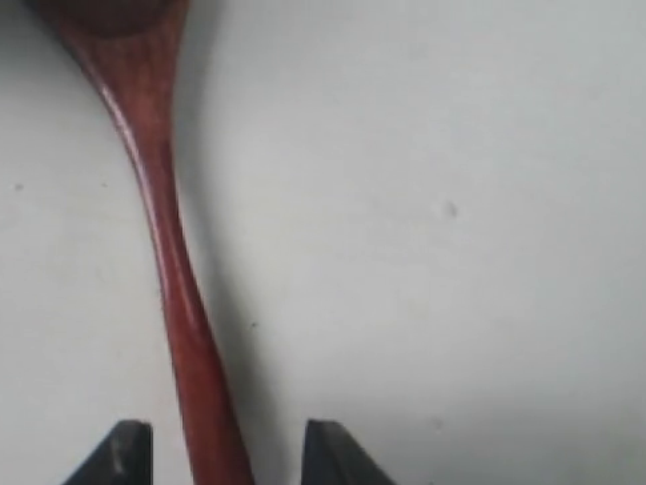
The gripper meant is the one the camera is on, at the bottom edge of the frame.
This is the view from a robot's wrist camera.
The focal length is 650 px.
To face the wooden spoon head-on, the hand should translate 2 cm left and 7 cm up.
Along the gripper's pointing direction, the wooden spoon lies ahead of the fingertips by 6 cm.
